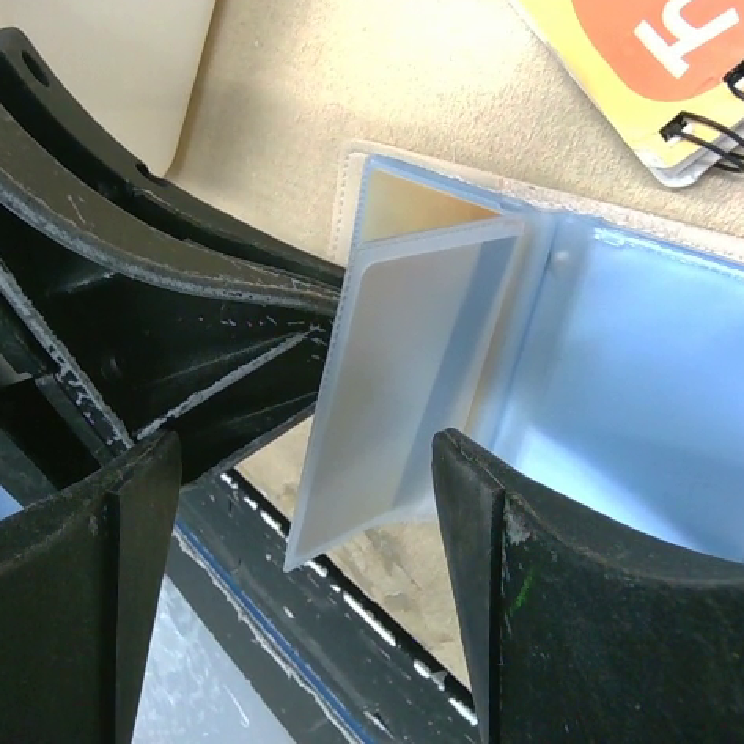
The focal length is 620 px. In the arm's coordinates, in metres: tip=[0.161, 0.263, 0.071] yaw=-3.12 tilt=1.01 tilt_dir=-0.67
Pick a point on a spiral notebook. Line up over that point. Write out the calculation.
Spiral notebook: at (688, 68)
Spot straight below the gripper: (451, 390)
Error right in the picture ≈ 0.055 m
Error up in the picture ≈ 0.080 m
Picture right, in the arm's axes = (cos(yaw), sin(yaw)) = (cos(-3.12), sin(-3.12)) = (-1.000, -0.022)
Picture up, in the arm's axes = (-sin(yaw), cos(yaw)) = (0.022, -1.000)
Move = error right · picture right + error up · picture up = 0.055 · (-1.000, -0.022) + 0.080 · (0.022, -1.000) = (-0.053, -0.081) m
New position = tip + move = (0.161, 0.263) + (-0.053, -0.081) = (0.108, 0.182) m
Length of the move = √((-0.053)² + (-0.081)²) = 0.097 m
Lined up to begin with (within 0.02 m)? 0.097 ≥ 0.02, so no
